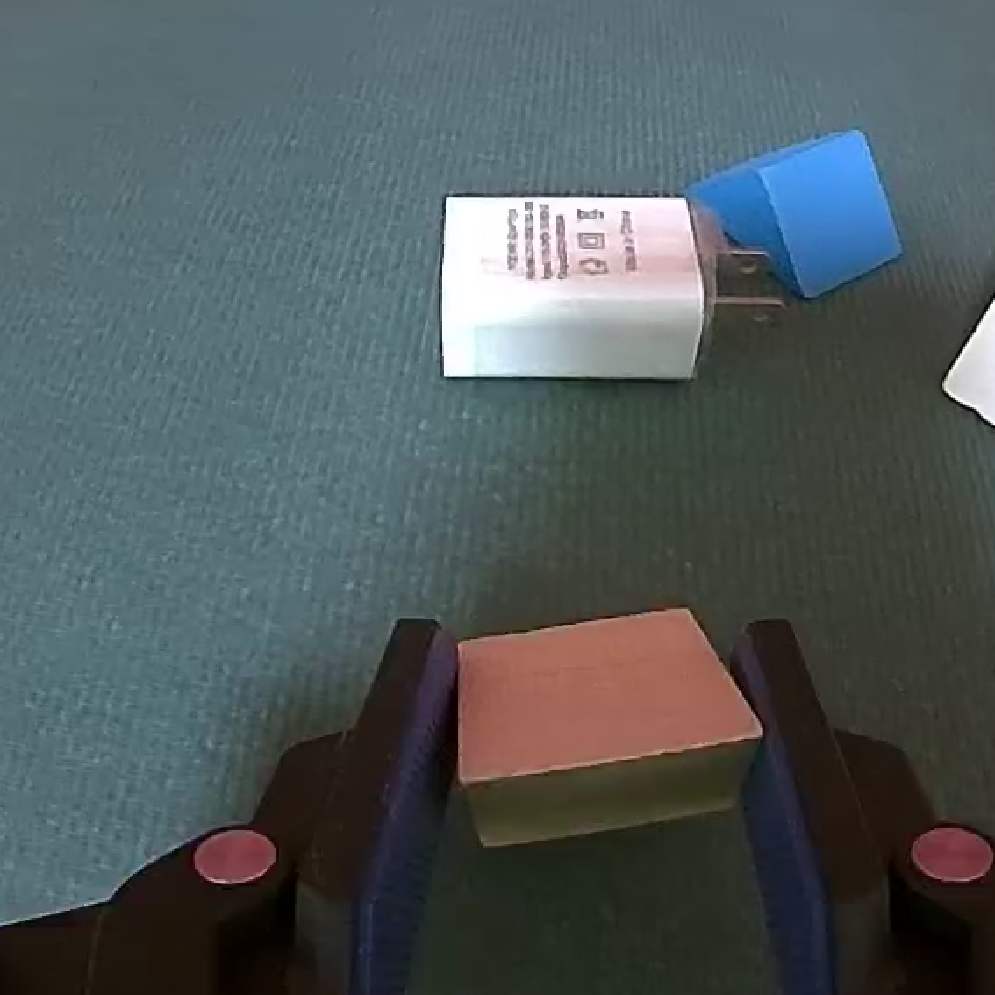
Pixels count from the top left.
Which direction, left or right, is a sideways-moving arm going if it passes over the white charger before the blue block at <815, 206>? right
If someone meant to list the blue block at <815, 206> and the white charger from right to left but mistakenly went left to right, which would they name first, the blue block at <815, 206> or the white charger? the white charger
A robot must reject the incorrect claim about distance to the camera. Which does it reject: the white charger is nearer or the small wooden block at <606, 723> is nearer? the white charger is nearer
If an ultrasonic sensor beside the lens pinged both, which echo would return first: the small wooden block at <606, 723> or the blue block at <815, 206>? the small wooden block
